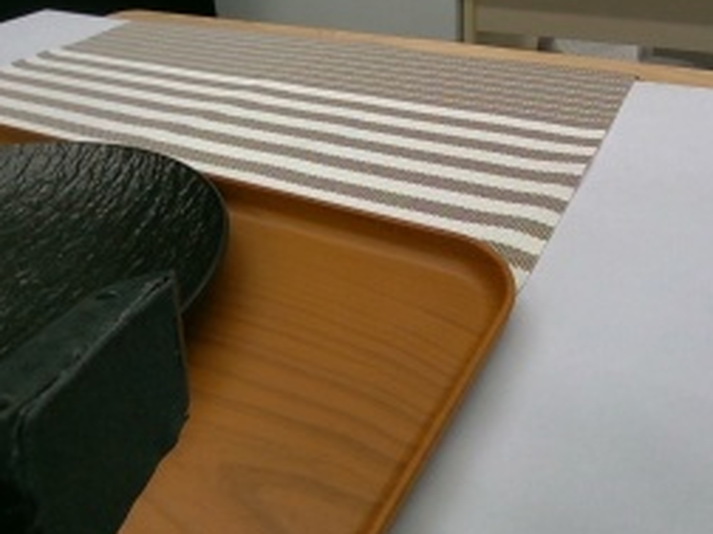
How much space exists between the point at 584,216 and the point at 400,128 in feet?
0.419

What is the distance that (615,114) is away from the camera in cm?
34.0

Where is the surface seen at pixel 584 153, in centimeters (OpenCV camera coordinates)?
(11.6, -5.8, 30.4)

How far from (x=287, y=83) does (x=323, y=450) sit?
307 millimetres

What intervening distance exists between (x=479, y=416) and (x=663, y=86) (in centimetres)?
28.9

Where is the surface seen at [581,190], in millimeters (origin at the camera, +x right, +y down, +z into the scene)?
(104, -35, 276)

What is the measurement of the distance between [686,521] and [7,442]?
0.500ft

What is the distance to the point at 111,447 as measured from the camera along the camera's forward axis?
73 mm

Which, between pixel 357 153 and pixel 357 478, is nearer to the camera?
pixel 357 478

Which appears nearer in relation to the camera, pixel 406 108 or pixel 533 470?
pixel 533 470

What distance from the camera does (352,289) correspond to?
0.758 ft

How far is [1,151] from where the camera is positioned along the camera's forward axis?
0.307 meters

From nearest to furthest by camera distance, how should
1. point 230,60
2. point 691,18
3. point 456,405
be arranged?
1. point 456,405
2. point 230,60
3. point 691,18

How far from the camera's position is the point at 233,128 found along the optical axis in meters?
0.365

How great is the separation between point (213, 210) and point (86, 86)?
26.6cm

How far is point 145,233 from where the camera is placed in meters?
0.253

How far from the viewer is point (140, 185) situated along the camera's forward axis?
0.277 m

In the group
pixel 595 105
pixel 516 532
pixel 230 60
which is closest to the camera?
pixel 516 532

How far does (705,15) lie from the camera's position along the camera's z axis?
1.198 meters

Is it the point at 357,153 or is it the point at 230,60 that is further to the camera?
the point at 230,60

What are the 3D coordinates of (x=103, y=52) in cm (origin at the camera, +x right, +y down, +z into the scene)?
(-20.6, -17.6, 51.6)

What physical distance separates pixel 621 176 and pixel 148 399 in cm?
26.1

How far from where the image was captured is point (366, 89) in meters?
0.401
